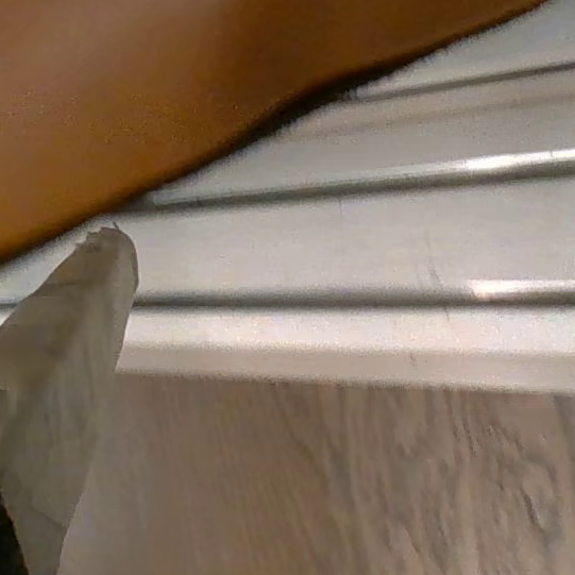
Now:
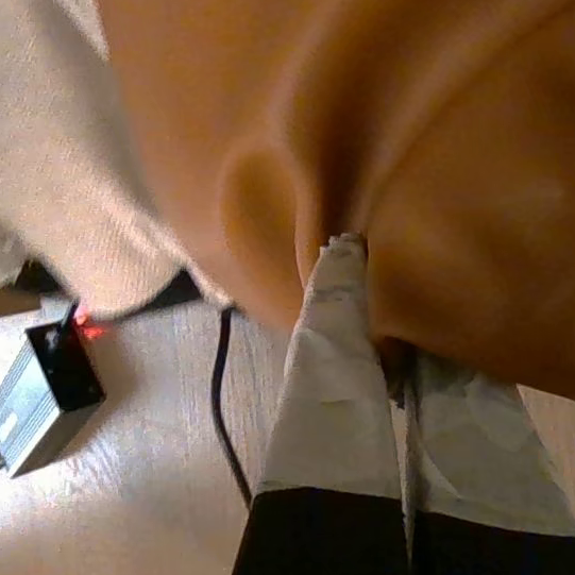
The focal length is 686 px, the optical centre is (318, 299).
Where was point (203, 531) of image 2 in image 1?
out of view
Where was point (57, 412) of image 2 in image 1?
out of view
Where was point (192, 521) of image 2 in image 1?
out of view
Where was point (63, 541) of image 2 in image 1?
out of view
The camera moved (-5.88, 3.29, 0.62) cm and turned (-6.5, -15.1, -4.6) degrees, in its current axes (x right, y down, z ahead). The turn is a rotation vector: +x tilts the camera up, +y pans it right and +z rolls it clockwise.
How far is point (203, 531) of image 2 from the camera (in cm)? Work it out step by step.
In image 1: out of view, so can't triangulate
Depth ≈ 62.9 cm
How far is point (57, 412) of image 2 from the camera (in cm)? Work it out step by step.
In image 1: out of view, so can't triangulate
Depth ≈ 69.2 cm
